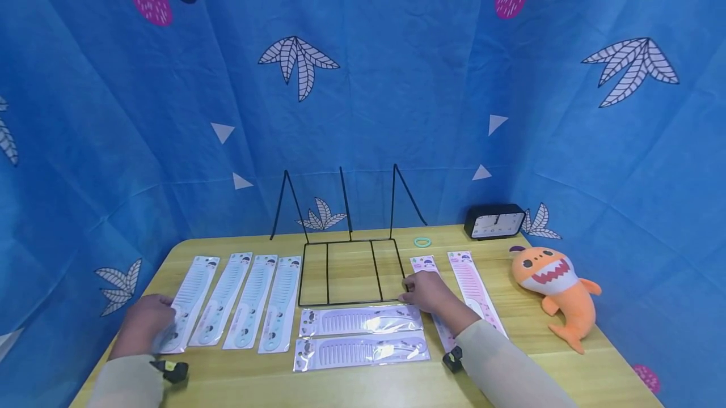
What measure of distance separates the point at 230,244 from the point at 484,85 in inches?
30.94

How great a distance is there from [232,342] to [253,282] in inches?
5.96

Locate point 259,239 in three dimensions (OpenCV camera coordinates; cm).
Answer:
(-29.5, 11.8, 80.8)

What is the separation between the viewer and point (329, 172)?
711mm

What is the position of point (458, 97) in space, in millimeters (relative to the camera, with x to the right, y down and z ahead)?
(211, -255, 593)

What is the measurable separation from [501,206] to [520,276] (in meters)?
0.228

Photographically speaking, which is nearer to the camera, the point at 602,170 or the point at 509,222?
the point at 602,170

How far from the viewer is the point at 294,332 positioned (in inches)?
22.55

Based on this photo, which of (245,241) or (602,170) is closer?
(602,170)

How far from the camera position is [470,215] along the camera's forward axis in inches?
30.64

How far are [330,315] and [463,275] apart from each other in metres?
0.341

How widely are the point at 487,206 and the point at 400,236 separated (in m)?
0.266

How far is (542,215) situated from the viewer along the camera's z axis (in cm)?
73.9

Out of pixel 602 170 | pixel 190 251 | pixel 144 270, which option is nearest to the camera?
pixel 602 170

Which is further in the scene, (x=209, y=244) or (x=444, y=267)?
(x=209, y=244)

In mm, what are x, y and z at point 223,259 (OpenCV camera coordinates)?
(-372, 167, 748)

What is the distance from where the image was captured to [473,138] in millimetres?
664

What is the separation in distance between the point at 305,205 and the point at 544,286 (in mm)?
606

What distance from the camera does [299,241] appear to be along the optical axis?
79.1 centimetres

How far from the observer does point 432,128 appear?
642 millimetres

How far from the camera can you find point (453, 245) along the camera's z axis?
768 millimetres

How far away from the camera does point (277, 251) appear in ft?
2.516

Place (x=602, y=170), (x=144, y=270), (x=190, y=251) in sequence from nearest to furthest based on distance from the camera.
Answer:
(x=602, y=170), (x=144, y=270), (x=190, y=251)
